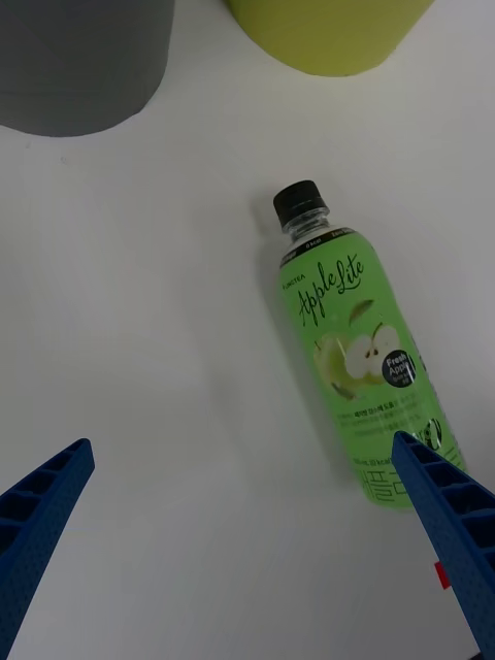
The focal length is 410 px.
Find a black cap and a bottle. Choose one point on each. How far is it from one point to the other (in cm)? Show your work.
Black cap: pixel (299, 198), depth ≈ 25.0 cm
Bottle: pixel (339, 299), depth ≈ 22.8 cm
Offset in the image plane ≈ 6.7 cm
Depth offset = 25.0 − 22.8 = 2.2 cm
Total distance = √(offset in the image plane² + depth offset²) = √(6.7² + 2.2²) = 7.1 cm
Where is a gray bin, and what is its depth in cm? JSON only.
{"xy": [51, 67], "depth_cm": 20.7}
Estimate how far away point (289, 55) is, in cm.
30.3
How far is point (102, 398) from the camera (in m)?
0.249
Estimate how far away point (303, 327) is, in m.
0.247
